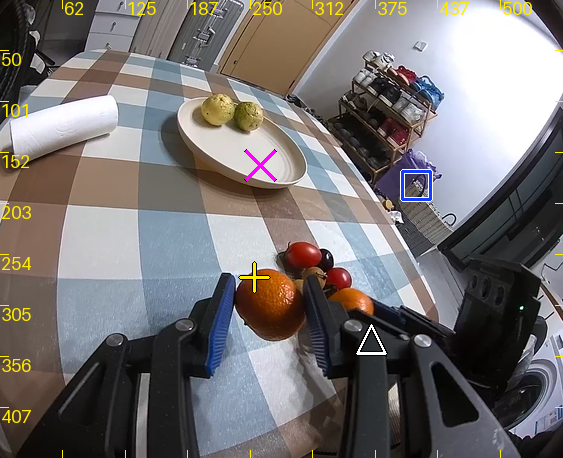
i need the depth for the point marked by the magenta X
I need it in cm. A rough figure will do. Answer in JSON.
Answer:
{"estimate_cm": 32}
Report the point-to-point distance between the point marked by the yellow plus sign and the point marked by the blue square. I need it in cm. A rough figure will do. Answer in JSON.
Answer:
{"estimate_cm": 121}
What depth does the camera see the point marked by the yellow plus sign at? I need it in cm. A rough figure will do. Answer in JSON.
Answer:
{"estimate_cm": 12}
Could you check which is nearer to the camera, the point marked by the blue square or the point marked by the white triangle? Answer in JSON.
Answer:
{"estimate": "point marked by the white triangle"}
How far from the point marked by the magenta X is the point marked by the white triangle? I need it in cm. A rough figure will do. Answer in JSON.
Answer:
{"estimate_cm": 28}
